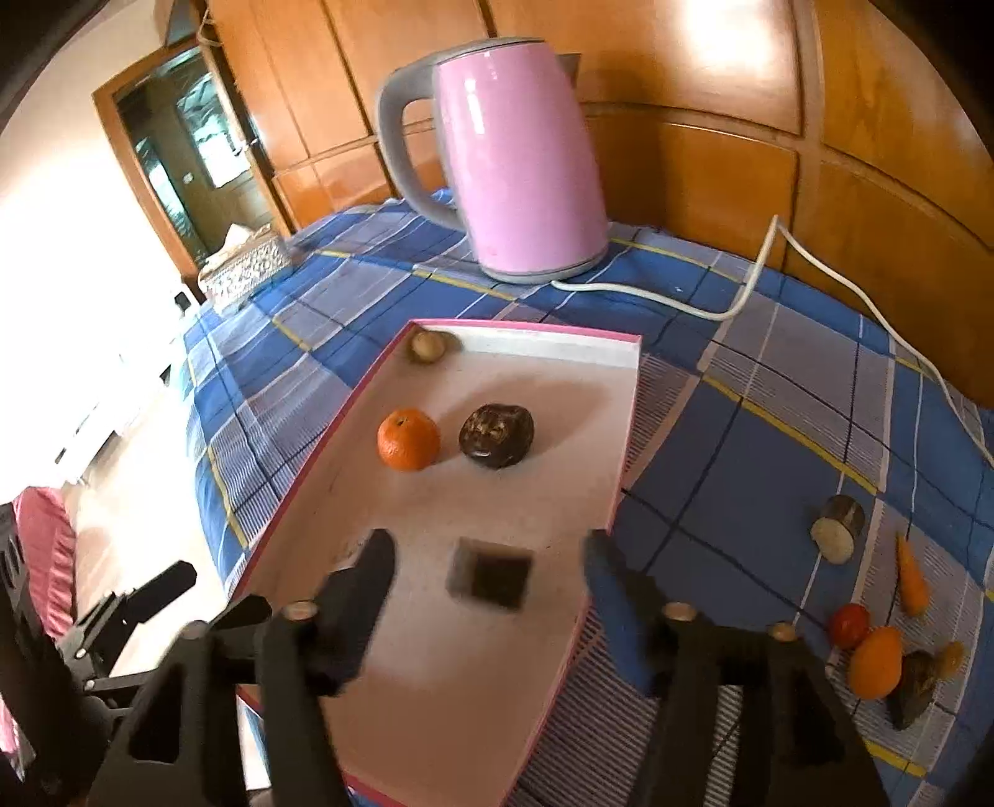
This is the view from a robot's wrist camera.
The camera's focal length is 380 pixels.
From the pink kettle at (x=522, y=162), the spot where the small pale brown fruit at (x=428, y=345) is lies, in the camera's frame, 7.5 cm to the left, 15.5 cm down and 3.4 cm forward.
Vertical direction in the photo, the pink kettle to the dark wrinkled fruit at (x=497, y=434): down.
